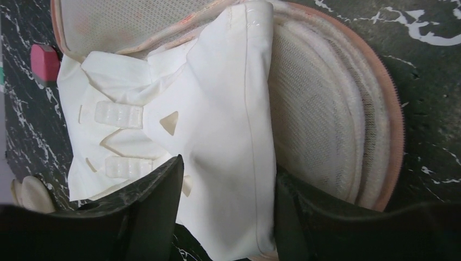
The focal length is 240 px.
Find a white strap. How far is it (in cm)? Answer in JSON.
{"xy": [119, 115], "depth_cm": 19.1}
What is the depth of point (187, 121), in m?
0.145
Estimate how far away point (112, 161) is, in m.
0.203
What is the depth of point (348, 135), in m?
0.106
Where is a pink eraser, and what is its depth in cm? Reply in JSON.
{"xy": [45, 63], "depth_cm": 31.4}
